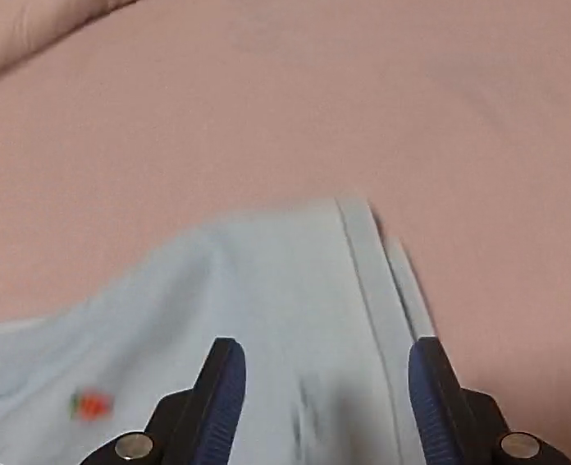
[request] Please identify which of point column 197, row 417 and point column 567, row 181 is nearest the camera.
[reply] point column 197, row 417
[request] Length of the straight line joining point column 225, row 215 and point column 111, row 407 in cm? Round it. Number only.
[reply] 12
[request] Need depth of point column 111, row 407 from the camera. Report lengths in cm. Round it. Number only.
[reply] 23
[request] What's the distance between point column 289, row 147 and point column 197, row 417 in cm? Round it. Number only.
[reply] 21
